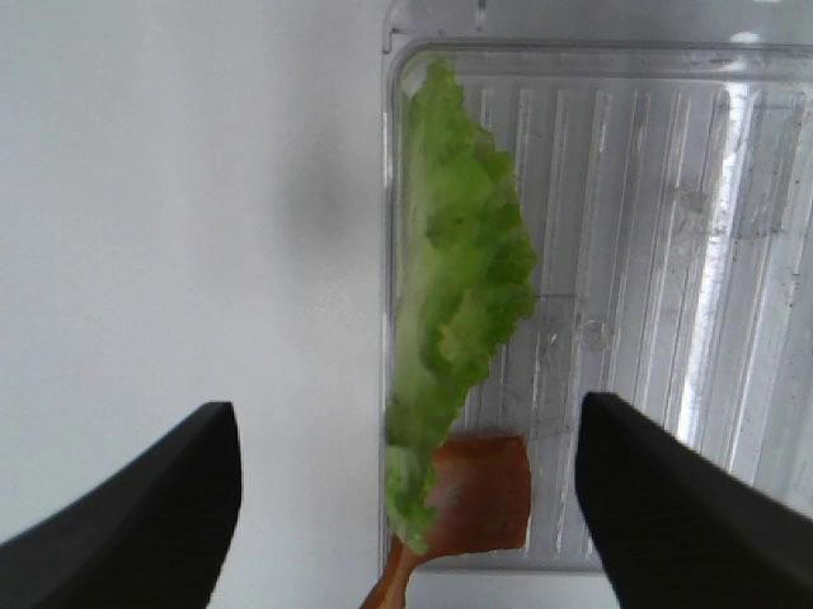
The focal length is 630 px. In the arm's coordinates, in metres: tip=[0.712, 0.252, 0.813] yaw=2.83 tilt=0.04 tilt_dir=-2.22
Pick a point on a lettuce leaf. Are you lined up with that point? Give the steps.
Lettuce leaf: pixel (457, 278)
Spot straight below the gripper: (403, 441)
Gap right in the picture ≈ 0.010 m
Gap up in the picture ≈ 0.032 m
Picture right, in the arm's axes = (cos(yaw), sin(yaw)) = (cos(2.83), sin(2.83)) = (-0.952, 0.307)
Picture up, in the arm's axes = (-sin(yaw), cos(yaw)) = (-0.307, -0.952)
Move = gap right · picture right + gap up · picture up = 0.010 · (-0.952, 0.307) + 0.032 · (-0.307, -0.952) = (-0.019, -0.027) m
Goal = tip + move = (0.712, 0.252) + (-0.019, -0.027) = (0.693, 0.225) m
Distance to move = √((-0.019)² + (-0.027)²) = 0.033 m
Lined up (within 0.02 m)? 0.033 ≥ 0.02, so no
